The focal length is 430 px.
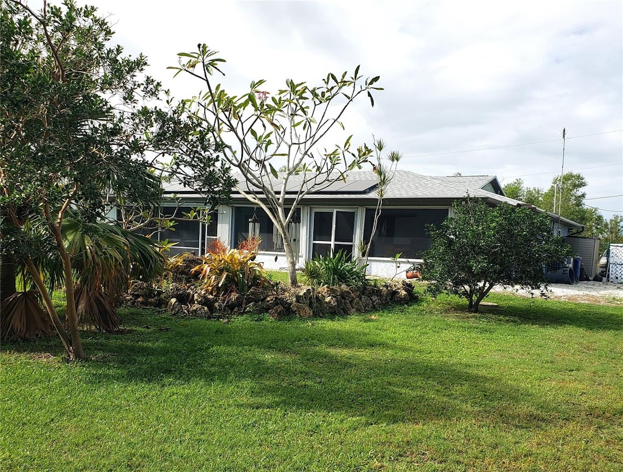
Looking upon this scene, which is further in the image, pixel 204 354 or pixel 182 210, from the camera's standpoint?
pixel 182 210

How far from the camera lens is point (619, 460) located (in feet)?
10.5

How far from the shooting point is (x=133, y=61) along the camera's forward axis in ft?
14.6

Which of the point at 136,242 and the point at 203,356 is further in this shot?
the point at 136,242

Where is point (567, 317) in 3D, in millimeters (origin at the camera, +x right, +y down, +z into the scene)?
(5424, 1718, 9102)

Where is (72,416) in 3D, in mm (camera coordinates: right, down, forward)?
(-2014, 1521, 3629)

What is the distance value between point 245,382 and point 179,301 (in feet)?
13.9

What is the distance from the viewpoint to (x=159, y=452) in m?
3.09

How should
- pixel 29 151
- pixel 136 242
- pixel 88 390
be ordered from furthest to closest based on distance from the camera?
1. pixel 136 242
2. pixel 88 390
3. pixel 29 151

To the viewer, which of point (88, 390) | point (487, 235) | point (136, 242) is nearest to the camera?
point (88, 390)

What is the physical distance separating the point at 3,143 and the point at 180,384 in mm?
2889

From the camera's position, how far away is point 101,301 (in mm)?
6168

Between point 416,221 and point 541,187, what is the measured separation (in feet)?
104

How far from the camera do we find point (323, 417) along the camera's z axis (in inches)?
148

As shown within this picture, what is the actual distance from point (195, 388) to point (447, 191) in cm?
1189

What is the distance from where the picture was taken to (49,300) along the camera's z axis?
478 centimetres

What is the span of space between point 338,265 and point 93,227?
6056 millimetres

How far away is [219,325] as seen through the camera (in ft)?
23.6

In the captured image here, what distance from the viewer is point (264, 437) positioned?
11.1 feet

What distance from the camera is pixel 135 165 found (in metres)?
4.04

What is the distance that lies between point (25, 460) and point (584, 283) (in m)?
18.1

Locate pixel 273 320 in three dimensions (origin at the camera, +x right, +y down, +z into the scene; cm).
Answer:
(-68, 153, 775)

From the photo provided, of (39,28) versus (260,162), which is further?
(260,162)
